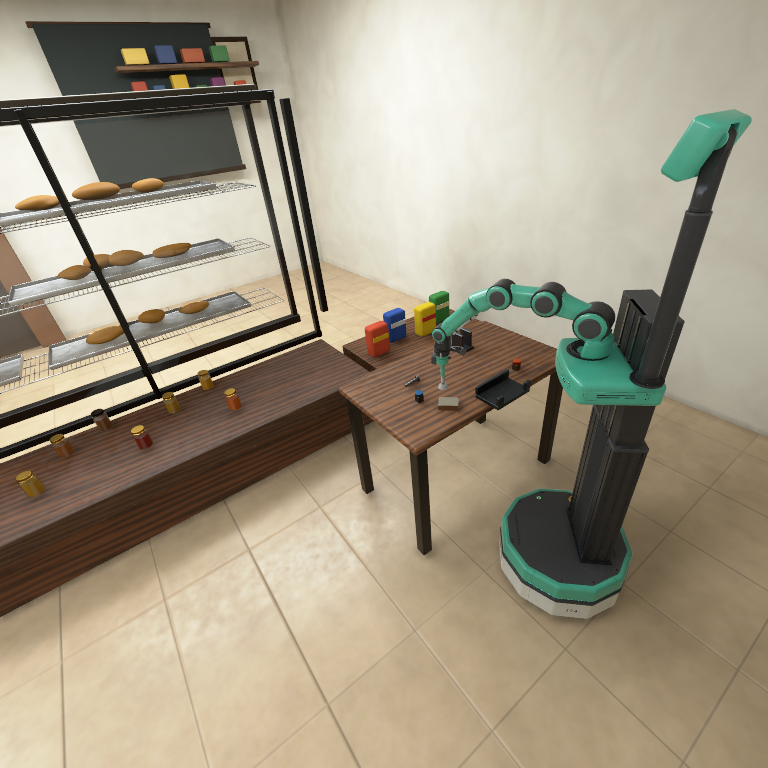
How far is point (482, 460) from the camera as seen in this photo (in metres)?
2.659

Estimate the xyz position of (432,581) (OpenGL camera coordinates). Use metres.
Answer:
(0.240, -0.977, -2.013)

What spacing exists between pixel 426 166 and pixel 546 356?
2.800 metres

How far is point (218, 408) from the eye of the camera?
2.687 m

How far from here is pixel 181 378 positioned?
3.937 meters

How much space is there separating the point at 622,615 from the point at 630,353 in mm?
1268

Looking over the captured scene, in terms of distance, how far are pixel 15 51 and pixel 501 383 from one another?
5.605m

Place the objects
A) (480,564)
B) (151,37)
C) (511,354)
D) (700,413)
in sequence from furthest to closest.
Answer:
(151,37) > (700,413) > (511,354) > (480,564)

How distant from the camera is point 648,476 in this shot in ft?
7.949

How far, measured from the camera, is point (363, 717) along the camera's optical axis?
158.5 cm

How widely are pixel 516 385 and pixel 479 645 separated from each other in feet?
3.805

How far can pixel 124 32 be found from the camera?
13.731ft

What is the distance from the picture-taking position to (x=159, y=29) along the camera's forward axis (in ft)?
14.201

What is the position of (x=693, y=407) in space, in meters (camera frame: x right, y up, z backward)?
(2.199, -0.167, -2.891)

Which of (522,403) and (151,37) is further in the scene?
(151,37)

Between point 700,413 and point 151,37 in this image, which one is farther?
point 151,37

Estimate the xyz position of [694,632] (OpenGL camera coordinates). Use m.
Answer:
(1.312, -1.050, -1.719)

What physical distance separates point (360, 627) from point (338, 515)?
656 mm

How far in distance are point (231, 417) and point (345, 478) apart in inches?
32.51

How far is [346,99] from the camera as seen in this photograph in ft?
15.282

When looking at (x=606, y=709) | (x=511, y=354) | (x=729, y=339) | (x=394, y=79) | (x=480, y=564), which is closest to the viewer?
(x=606, y=709)

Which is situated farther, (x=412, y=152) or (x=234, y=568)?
(x=412, y=152)

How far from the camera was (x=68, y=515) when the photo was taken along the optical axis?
2.032 metres
